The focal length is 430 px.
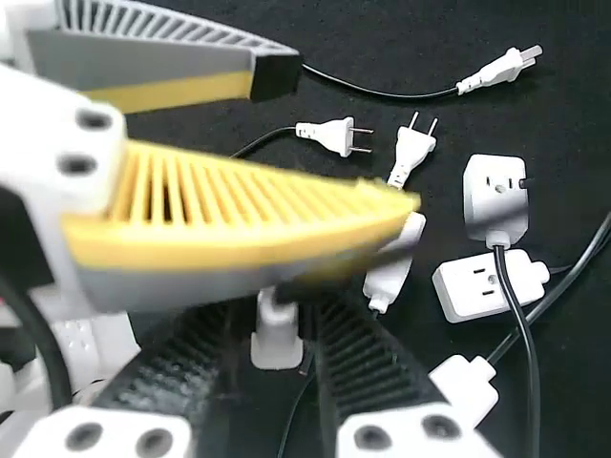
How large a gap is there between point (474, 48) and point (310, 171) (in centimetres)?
14.2

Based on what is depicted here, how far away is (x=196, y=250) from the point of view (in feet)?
0.213

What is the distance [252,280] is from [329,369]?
0.032 metres

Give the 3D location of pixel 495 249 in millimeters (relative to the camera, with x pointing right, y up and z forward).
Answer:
(102, -14, 227)

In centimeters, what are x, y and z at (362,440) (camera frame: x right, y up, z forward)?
(1.1, -3.8, 7.5)

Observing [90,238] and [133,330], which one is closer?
[90,238]

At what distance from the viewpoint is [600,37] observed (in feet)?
0.937

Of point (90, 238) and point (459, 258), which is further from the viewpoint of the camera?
point (459, 258)

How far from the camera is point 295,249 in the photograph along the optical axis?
0.074 meters

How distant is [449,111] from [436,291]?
122 mm

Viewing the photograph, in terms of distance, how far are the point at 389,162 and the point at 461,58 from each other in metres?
0.092

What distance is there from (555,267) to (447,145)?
0.095 metres

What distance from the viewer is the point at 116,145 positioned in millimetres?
66

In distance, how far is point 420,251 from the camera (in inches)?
10.02

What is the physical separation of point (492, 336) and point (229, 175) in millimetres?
205

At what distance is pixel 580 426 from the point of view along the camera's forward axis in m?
0.212

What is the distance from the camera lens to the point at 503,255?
226 mm

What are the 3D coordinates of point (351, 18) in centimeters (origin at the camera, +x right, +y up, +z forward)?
(3.8, 15.1, 32.3)

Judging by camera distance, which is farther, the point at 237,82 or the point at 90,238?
the point at 237,82

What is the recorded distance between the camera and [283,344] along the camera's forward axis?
0.113 meters

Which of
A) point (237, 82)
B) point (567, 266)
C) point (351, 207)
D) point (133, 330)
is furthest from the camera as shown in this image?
point (133, 330)

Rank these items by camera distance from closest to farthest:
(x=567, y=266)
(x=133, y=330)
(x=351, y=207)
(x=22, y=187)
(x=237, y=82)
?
(x=22, y=187)
(x=351, y=207)
(x=237, y=82)
(x=567, y=266)
(x=133, y=330)

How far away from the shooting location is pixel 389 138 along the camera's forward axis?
28.3 cm
